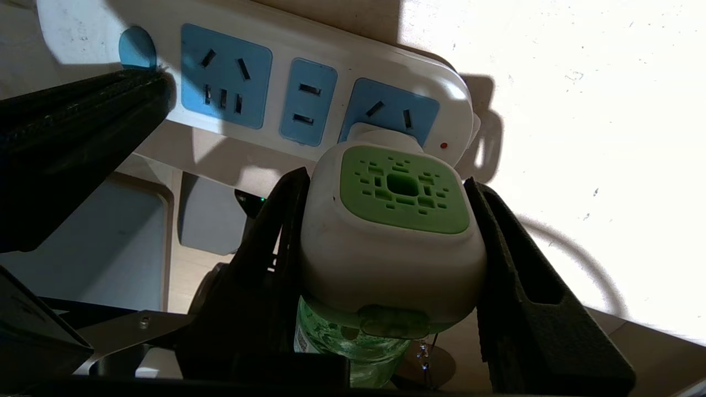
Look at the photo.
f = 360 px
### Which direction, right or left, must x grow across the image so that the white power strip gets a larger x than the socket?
left

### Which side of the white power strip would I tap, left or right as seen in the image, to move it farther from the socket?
right

